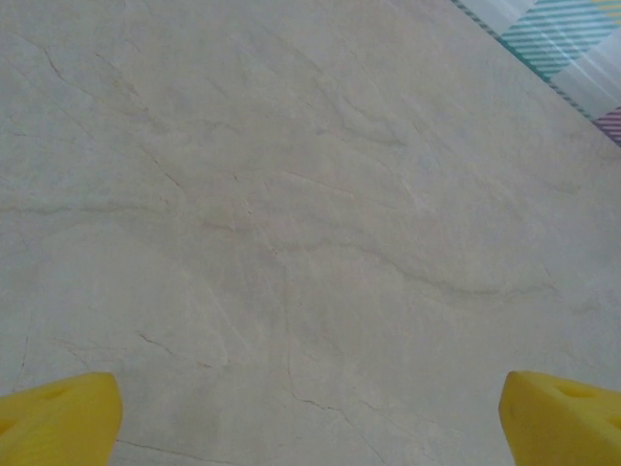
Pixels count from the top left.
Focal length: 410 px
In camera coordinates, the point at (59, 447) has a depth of 7 cm.
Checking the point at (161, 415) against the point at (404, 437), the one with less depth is the point at (161, 415).
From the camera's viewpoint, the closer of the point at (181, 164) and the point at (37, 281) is the point at (37, 281).
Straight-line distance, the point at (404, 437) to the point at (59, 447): 26 cm.
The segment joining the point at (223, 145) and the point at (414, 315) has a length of 19 cm.
